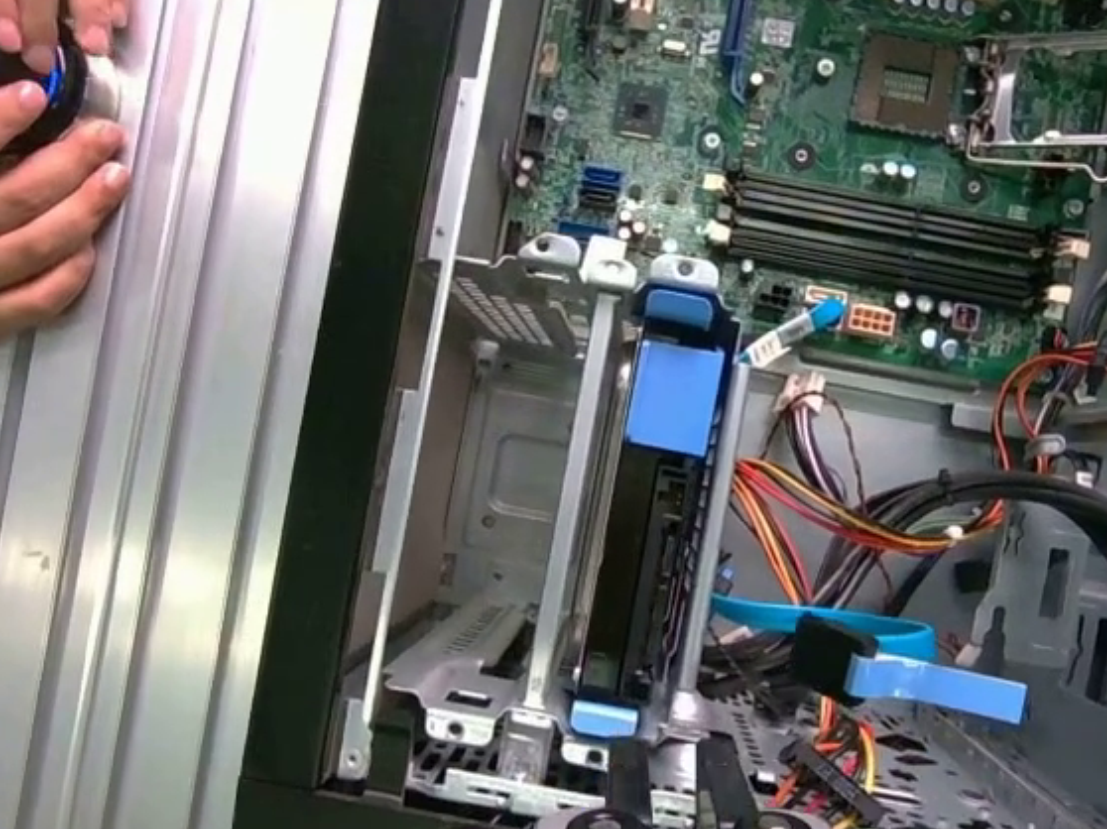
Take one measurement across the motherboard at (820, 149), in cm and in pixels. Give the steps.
Real span ≈ 24.3 cm
Endpoints: (530, 104), (1091, 191)
Span in the image = √((1091 − 530)² + (191 − 104)²) = 568 px
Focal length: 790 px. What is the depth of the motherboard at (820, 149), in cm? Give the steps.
Distance from the camera = focal length × real span / span in the image = 790 × 24.3 / 568 = 33.8 cm
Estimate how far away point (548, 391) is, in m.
0.351
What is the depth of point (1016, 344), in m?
0.334
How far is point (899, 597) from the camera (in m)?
0.344
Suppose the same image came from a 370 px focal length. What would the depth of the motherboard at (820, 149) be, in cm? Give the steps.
Distance from the camera = focal length × real span / span in the image = 370 × 24.3 / 568 = 15.8 cm
